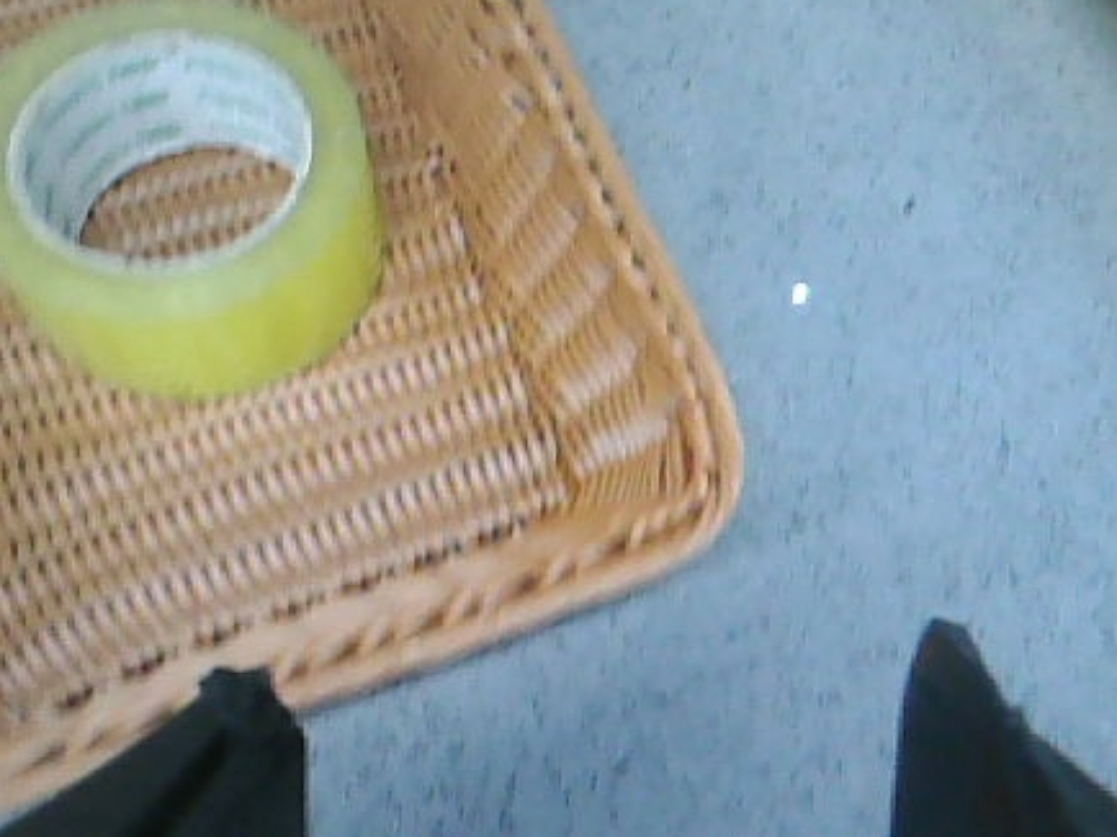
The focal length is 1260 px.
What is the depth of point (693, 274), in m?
0.418
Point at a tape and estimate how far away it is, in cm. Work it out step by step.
Pixel: (124, 86)
Opposite edges: (127, 3), (205, 394)
Apparent size = sqrt((205 - 127)^2 + (394 - 3)^2) = 399 px
True size ≈ 11.5 cm
Depth = focal length * true size / apparent size = 1260 * 11.5 / 399 = 36.3 cm
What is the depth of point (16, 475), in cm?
36.7
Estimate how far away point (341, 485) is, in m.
0.367
